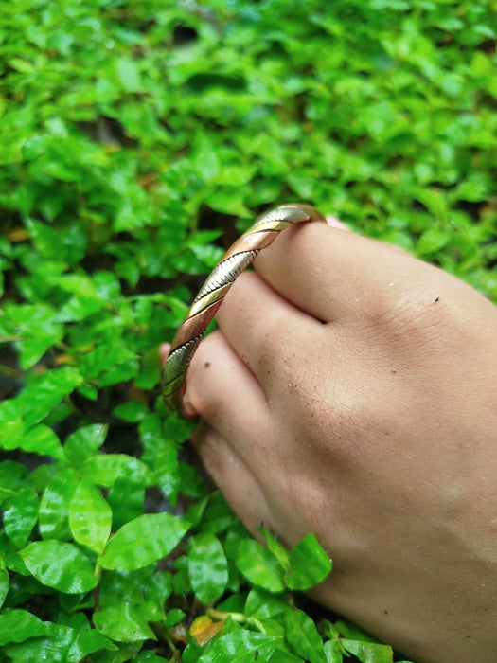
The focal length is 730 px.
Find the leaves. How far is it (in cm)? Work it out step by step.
Location: (143, 541)
Opposite edges: (100, 563), (185, 520)
Size in pixels = √((185 - 100)² + (563 - 520)²) = 95 px
True size ≈ 2.6 cm
Distance = focal length × true size / size in pixels = 730 × 2.6 / 95 = 20.0 cm
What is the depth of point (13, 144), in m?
0.28
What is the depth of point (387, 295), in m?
0.21
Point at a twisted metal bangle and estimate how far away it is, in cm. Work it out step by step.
Location: (221, 290)
Opposite edges: (164, 402), (285, 205)
Size in pixels = √((285 - 164)² + (402 - 205)²) = 231 px
True size ≈ 6.5 cm
Distance = focal length × true size / size in pixels = 730 × 6.5 / 231 = 20.5 cm
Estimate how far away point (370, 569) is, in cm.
19.8
